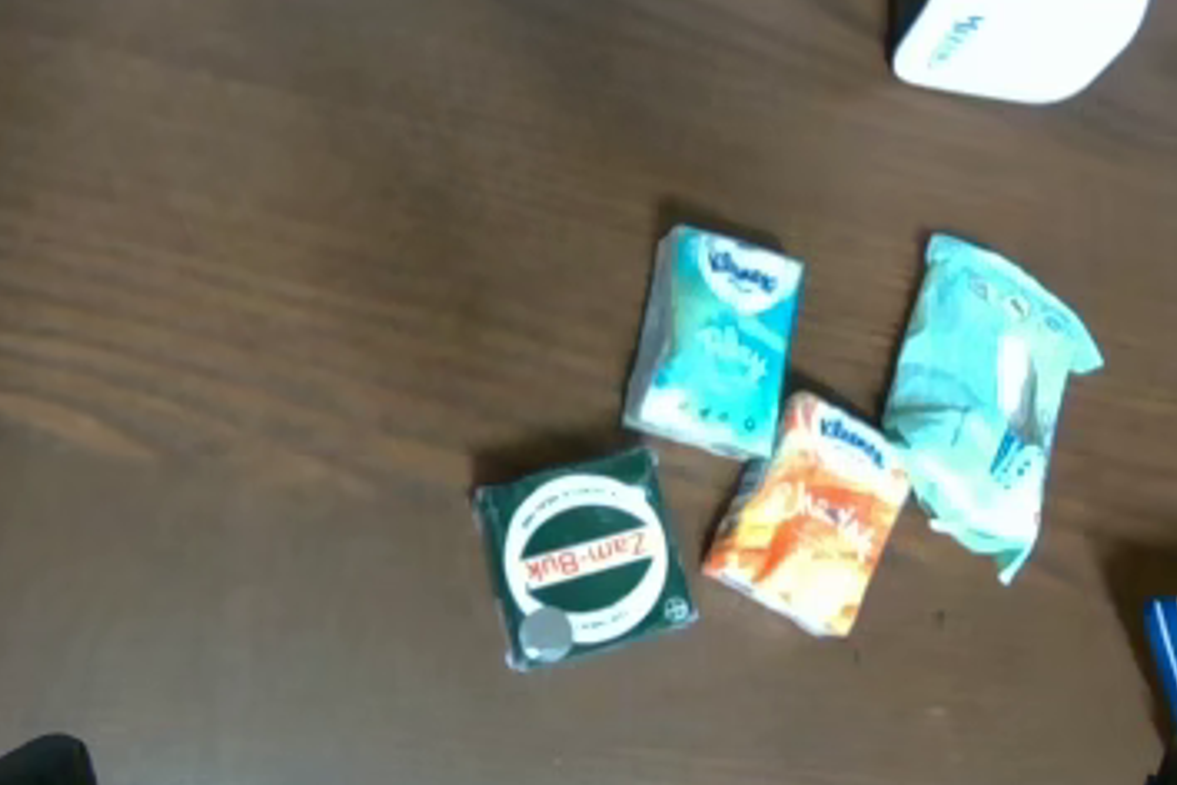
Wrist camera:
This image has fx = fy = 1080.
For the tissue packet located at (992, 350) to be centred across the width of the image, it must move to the left.
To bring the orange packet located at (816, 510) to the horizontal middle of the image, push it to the left.
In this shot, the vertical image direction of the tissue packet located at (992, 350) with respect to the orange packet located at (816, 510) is up.
